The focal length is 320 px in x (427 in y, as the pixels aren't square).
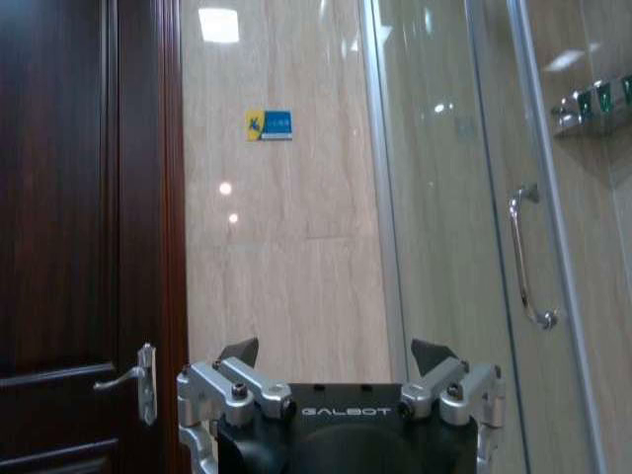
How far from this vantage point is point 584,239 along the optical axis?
3.358ft

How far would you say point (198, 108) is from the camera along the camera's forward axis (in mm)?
816

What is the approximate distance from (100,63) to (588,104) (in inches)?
56.94

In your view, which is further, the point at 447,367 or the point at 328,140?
the point at 328,140

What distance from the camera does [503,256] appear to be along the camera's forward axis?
49.8cm

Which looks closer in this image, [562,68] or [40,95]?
[40,95]

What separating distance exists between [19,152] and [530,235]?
3.693 ft

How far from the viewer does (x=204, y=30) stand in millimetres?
844

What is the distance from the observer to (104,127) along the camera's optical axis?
2.787 feet

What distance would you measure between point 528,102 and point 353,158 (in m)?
0.461

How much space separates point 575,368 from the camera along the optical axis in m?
0.422

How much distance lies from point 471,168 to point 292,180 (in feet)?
1.426

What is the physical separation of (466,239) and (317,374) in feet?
1.375

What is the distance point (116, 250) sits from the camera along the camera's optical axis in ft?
2.691

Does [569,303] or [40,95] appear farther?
[40,95]

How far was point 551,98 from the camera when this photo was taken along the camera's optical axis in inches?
42.42

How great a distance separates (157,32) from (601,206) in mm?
1383

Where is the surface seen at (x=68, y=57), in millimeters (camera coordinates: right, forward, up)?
(-670, 852, 366)

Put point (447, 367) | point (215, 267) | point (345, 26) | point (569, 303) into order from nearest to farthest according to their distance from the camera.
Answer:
point (447, 367)
point (569, 303)
point (215, 267)
point (345, 26)

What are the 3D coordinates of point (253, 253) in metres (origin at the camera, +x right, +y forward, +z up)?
(-0.164, 0.797, -0.023)

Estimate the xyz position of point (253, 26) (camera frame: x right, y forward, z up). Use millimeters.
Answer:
(-181, 875, 440)

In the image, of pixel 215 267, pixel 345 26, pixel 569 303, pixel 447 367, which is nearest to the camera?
pixel 447 367

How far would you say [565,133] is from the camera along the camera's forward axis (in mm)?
1046
